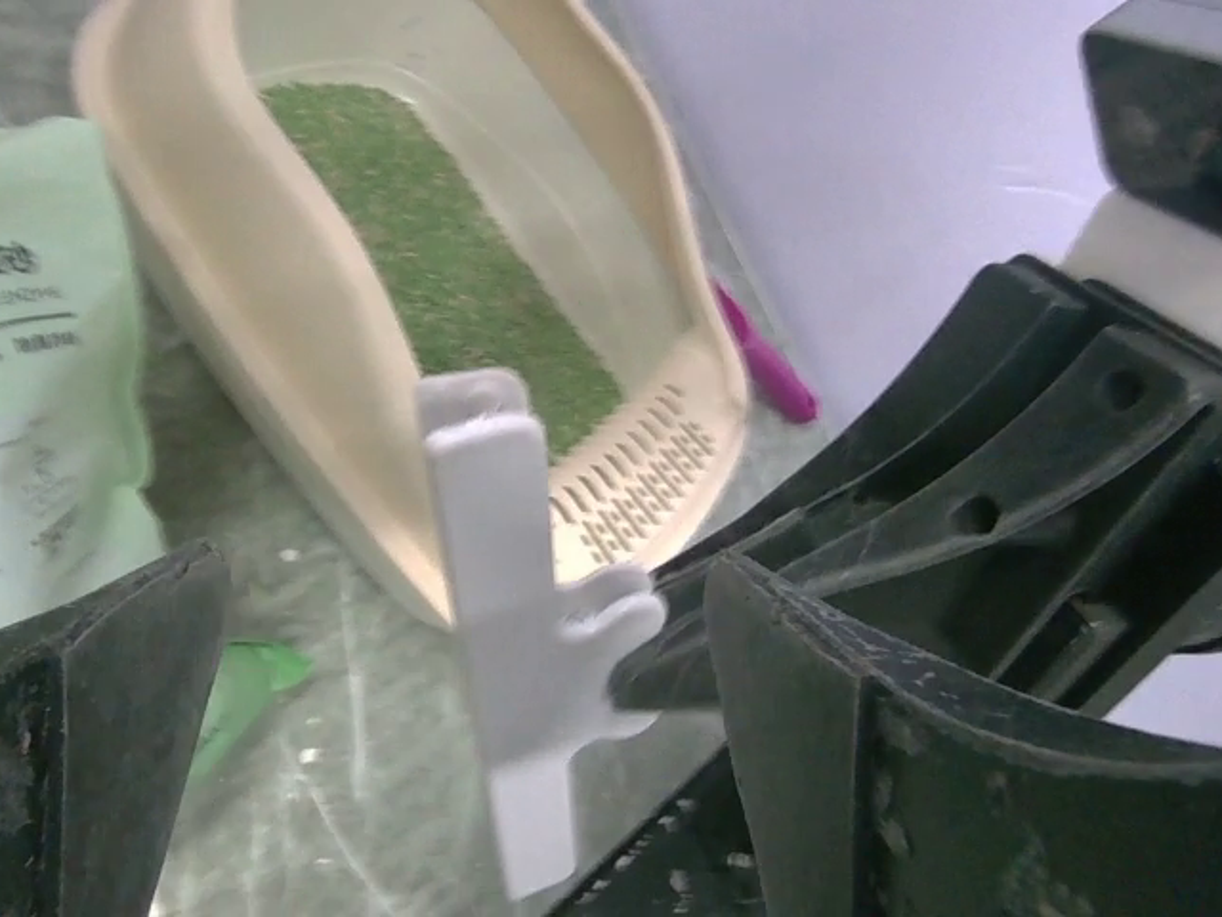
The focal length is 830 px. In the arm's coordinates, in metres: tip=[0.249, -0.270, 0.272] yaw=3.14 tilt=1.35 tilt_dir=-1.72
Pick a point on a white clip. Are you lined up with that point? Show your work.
White clip: pixel (545, 631)
Spot straight below the gripper: (466, 560)
Gap right in the image ≈ 0.022 m
Gap up in the image ≈ -0.009 m
Image right, in the arm's axes = (cos(yaw), sin(yaw)) = (cos(3.14), sin(3.14)) = (-1.000, 0.002)
Image up, in the arm's axes = (-sin(yaw), cos(yaw)) = (-0.002, -1.000)
Move = gap right × image right + gap up × image up = 0.022 × (-1.000, 0.002) + (-0.009) × (-0.002, -1.000) = (-0.022, 0.009) m
New position = tip + move = (0.249, -0.270) + (-0.022, 0.009) = (0.227, -0.261) m
Distance to move = √((-0.022)² + 0.009²) = 0.024 m
Lined up (within 0.02 m)? 0.024 ≥ 0.02, so no
